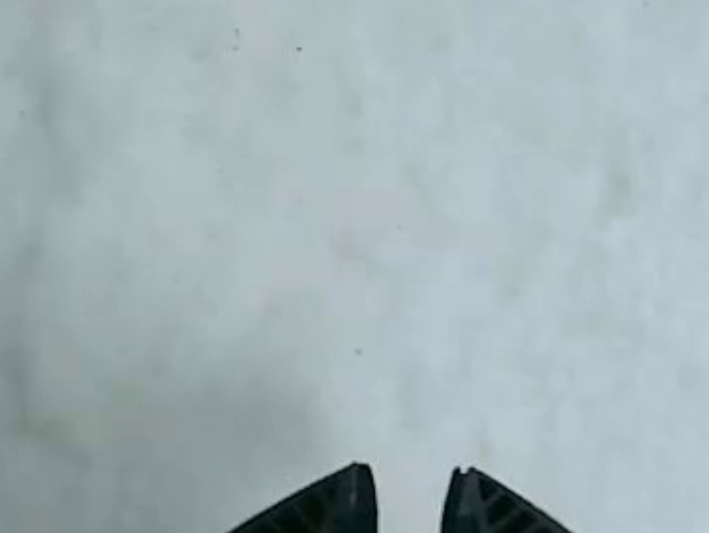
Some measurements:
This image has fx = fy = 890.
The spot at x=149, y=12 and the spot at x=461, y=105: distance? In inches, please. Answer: Straight line: 2.3 inches.
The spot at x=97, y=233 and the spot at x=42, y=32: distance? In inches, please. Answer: Straight line: 1.4 inches.
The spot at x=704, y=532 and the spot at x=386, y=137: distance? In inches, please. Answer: Straight line: 3.7 inches.
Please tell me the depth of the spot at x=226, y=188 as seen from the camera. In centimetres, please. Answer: It's roughly 15.4 centimetres from the lens.
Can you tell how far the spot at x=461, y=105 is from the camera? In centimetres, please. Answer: Close to 17.1 centimetres.
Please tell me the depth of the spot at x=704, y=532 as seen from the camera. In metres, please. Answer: Looks like 0.160 metres.
